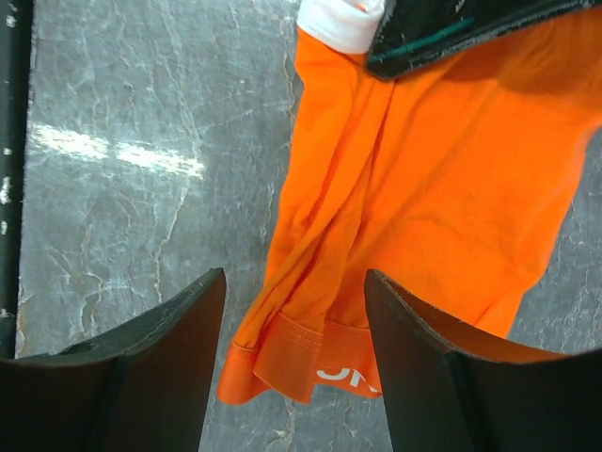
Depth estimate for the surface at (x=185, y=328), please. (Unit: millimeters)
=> 96 millimetres
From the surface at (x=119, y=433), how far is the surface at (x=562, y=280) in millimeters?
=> 233 millimetres
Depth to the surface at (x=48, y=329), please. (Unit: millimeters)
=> 190 millimetres
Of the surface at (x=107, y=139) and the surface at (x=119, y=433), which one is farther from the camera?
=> The surface at (x=107, y=139)
